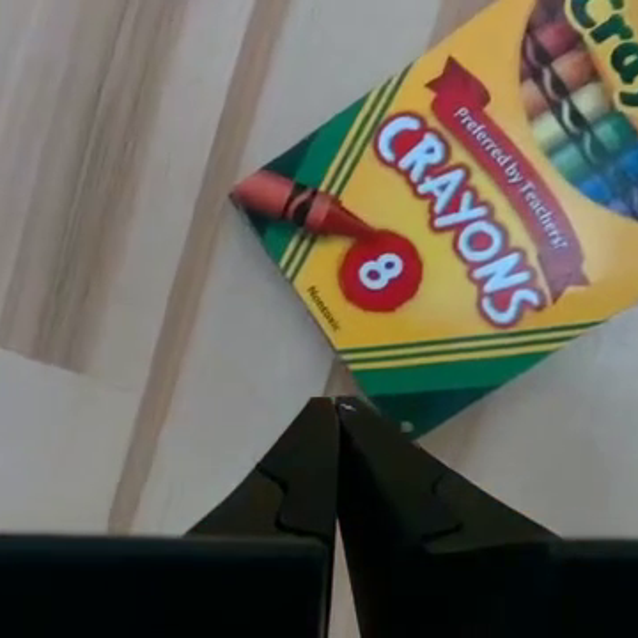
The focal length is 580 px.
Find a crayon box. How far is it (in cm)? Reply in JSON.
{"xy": [552, 165], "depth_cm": 12.0}
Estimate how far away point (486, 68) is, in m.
0.12
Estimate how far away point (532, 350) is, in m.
0.12
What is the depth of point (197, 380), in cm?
14.6
